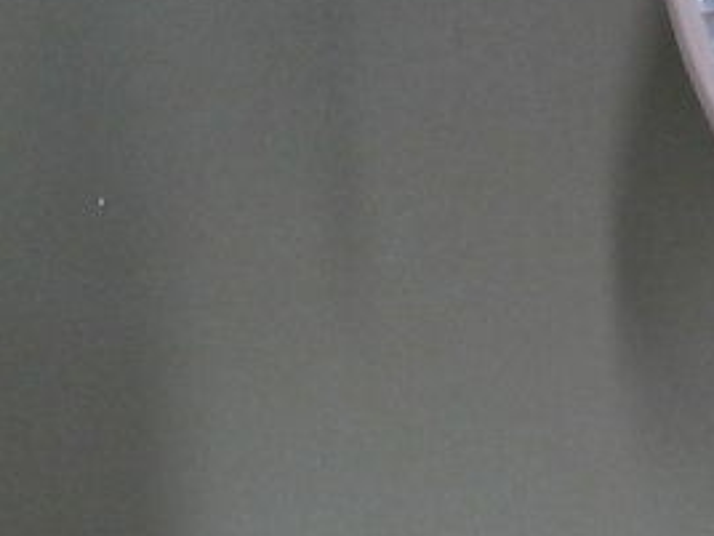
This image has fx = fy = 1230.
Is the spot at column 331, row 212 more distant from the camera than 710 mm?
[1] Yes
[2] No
2

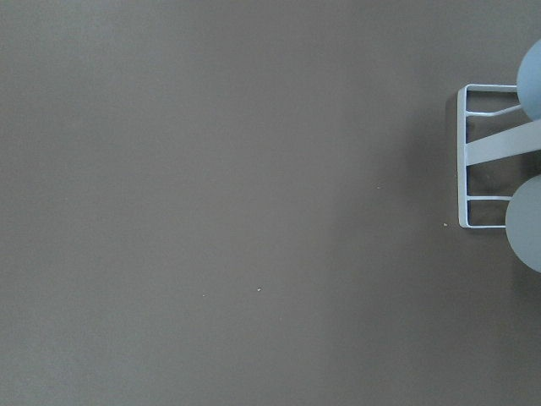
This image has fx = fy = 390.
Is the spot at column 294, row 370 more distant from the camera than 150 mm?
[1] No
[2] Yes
2

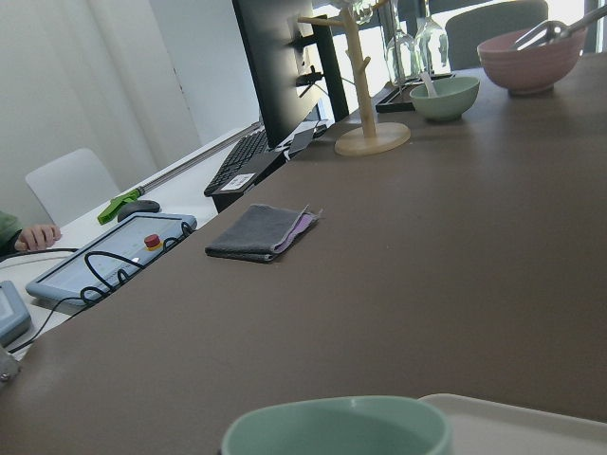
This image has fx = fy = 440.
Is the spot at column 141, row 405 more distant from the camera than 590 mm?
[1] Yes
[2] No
2

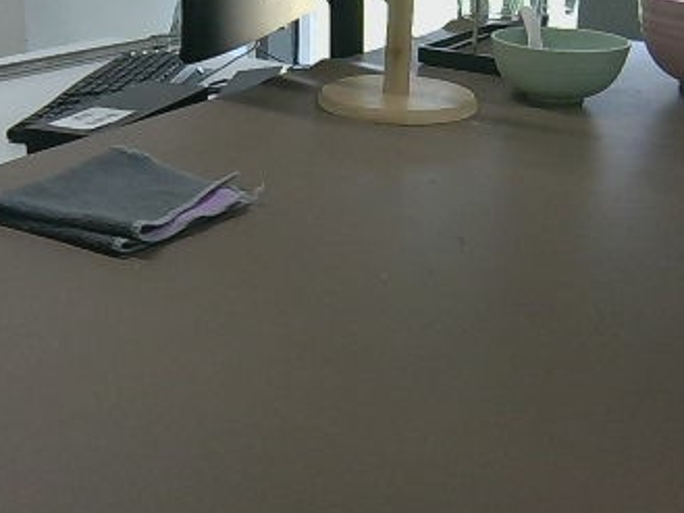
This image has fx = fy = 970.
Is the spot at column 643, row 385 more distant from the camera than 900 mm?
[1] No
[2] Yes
1

